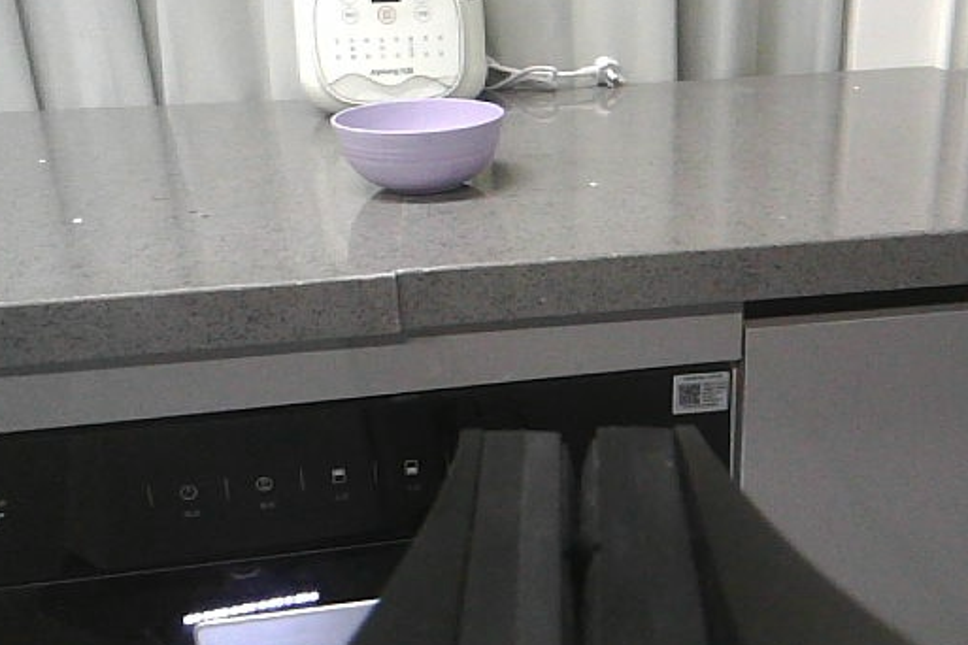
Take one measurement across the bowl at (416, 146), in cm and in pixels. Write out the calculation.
Physical size ≈ 11.5 cm
Edge pixels: (340, 146), (495, 146)
Size in the image = 495 − 340 = 155 px
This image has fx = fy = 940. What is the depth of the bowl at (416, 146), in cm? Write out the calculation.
Distance = focal length × physical size ÷ size in the image = 940 × 11.5 ÷ 155 = 69.7 cm
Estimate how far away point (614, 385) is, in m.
0.627
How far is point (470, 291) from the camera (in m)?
0.576
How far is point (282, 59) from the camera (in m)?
1.137
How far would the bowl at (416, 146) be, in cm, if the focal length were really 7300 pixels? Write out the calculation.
Distance = focal length × physical size ÷ size in the image = 7300 × 11.5 ÷ 155 = 541.6 cm
